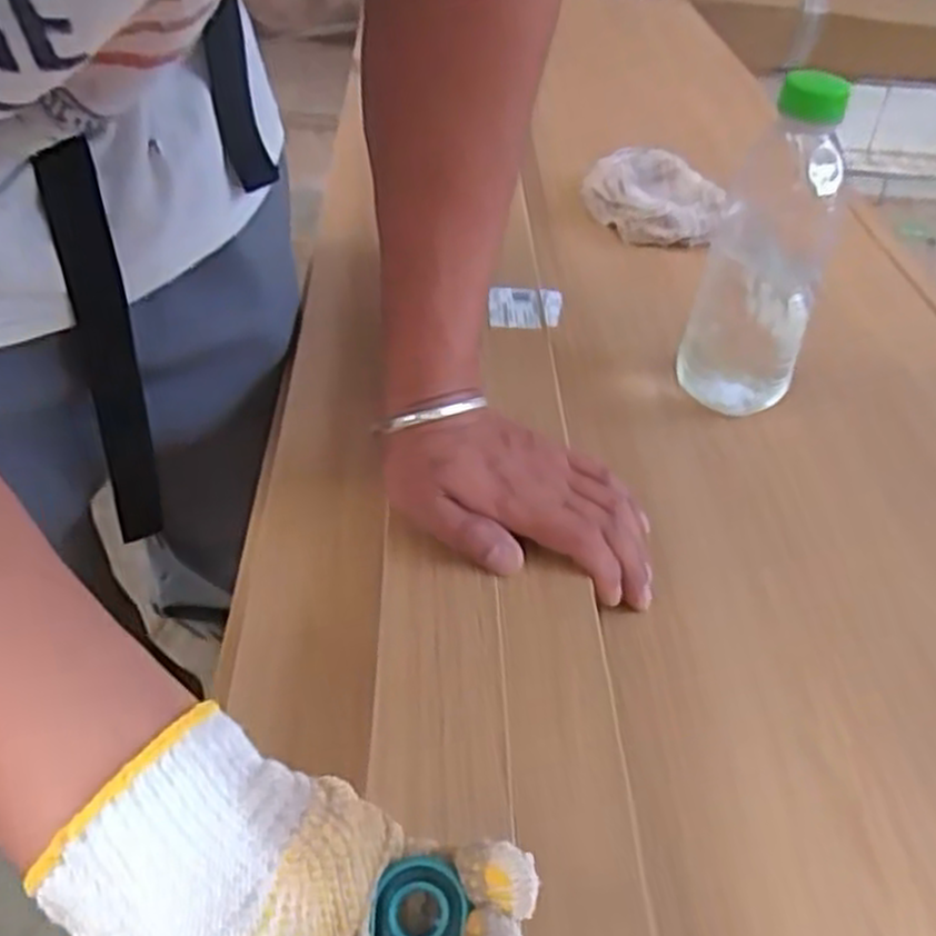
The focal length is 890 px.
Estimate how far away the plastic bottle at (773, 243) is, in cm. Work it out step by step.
Opposite edges: (823, 71), (719, 414)
True span ≈ 24.6 cm
Span in pixels = √((823 − 719)² + (414 − 71)²) = 358 px
Depth = focal length × true span / span in pixels = 890 × 24.6 / 358 = 61.2 cm
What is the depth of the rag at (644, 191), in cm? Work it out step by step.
Opposite edges: (582, 197), (727, 197)
True span ≈ 14.3 cm
Span in pixels = 727 − 582 = 145 px
Depth = focal length × true span / span in pixels = 890 × 14.3 / 145 = 87.8 cm
